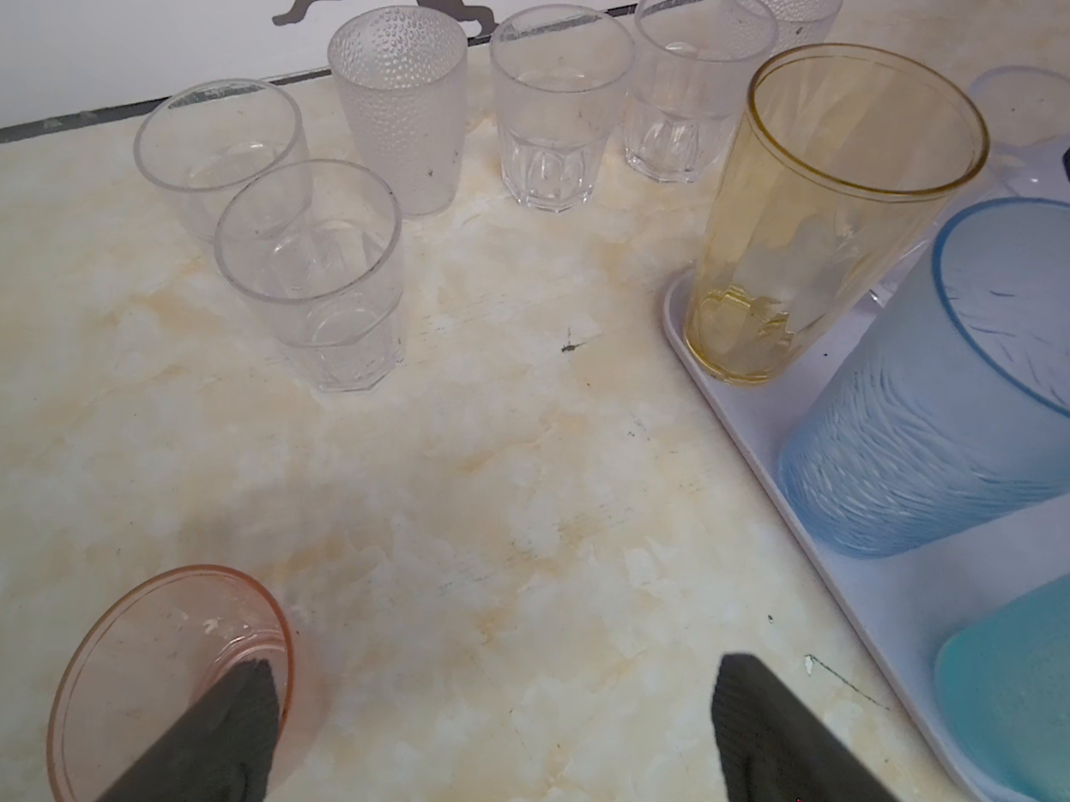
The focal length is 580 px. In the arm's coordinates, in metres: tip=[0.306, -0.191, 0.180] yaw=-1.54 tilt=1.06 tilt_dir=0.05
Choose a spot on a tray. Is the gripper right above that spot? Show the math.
Tray: pixel (911, 595)
Spot straight below the gripper: (495, 748)
Error right in the picture ≈ 0.189 m
Error up in the picture ≈ 0.053 m
Picture right, in the arm's axes = (cos(yaw), sin(yaw)) = (cos(-1.54), sin(-1.54)) = (0.031, -1.000)
Picture up, in the arm's axes = (-sin(yaw), cos(yaw)) = (1.000, 0.031)
Move = error right * picture right + error up * picture up = 0.189 * (0.031, -1.000) + 0.053 * (1.000, 0.031) = (0.059, -0.187) m
New position = tip + move = (0.306, -0.191) + (0.059, -0.187) = (0.365, -0.378) m
Distance to move = sqrt(0.059^2 + (-0.187)^2) = 0.196 m
Lined up (within 0.02 m)? 0.196 >= 0.02, so no
